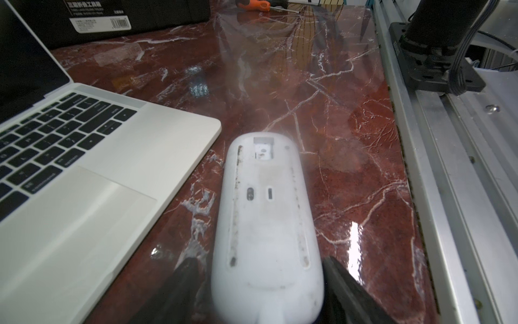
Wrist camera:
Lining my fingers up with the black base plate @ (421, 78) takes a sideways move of 18.4 centimeters right.
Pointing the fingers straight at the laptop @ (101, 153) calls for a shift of 13.1 centimeters left and 2.5 centimeters up.
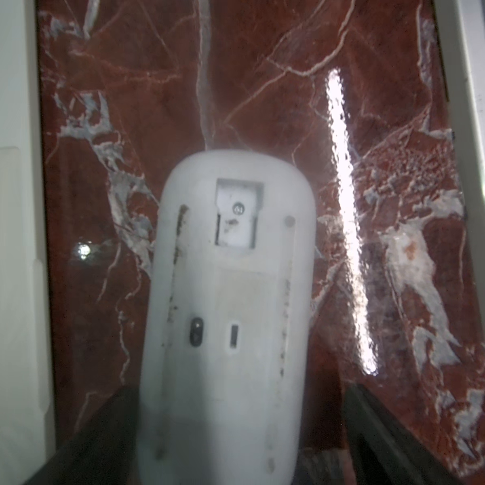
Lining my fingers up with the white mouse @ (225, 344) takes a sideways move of 0.4 centimeters left.
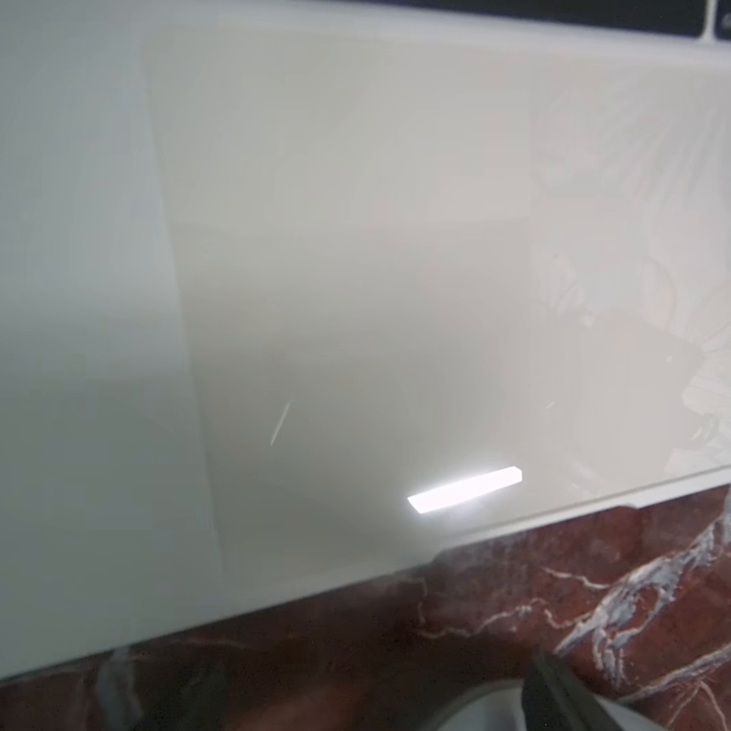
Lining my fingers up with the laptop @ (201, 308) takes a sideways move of 2.8 centimeters left.
